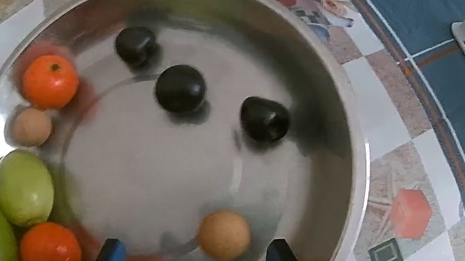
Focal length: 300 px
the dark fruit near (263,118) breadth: 2.5 centimeters
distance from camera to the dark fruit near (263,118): 14.1 centimeters
